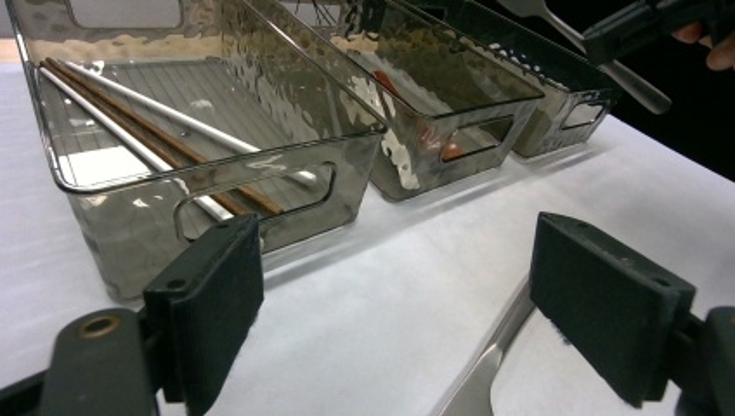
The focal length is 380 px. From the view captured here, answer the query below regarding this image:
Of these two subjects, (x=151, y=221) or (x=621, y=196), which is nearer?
(x=151, y=221)

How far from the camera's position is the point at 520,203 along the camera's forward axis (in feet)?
1.080

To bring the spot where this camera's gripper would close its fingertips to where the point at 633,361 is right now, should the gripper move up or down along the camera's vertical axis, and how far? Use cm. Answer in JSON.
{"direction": "down", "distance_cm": 2.2}

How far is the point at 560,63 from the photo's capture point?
463 mm

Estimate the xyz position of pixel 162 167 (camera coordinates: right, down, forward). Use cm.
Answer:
(-13.5, -2.7, 24.5)

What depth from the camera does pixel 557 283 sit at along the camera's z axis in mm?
91

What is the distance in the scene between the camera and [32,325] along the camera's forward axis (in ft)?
0.545

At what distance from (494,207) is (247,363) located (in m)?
0.227

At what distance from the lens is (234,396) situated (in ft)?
0.542

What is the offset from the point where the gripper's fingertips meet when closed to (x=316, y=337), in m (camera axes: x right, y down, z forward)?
(-0.036, 0.059, 0.082)

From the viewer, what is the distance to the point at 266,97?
1.072 feet

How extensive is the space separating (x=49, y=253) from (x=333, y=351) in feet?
0.510

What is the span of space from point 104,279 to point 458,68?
1.166 ft

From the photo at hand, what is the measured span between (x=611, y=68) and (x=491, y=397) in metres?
0.247

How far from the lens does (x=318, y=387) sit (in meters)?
0.177

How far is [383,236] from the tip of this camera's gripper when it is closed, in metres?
0.147

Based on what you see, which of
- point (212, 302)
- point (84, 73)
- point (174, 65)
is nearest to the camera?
point (212, 302)

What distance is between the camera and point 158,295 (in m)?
0.062

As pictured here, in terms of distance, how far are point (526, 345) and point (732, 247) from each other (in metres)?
0.297

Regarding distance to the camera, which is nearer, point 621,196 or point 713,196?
point 621,196

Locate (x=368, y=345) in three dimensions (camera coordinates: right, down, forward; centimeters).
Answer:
(0.0, 7.2, 19.8)

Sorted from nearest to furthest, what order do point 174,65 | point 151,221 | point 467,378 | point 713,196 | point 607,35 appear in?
point 151,221 → point 467,378 → point 607,35 → point 174,65 → point 713,196

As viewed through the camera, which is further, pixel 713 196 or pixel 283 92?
pixel 713 196

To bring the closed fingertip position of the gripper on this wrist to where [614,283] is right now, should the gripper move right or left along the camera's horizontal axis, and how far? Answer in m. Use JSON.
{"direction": "right", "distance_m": 0.039}

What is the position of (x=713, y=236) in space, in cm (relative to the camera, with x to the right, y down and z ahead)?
(34.1, 2.8, 36.8)

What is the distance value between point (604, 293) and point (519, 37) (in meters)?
0.510

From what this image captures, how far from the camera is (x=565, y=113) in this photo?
358 millimetres
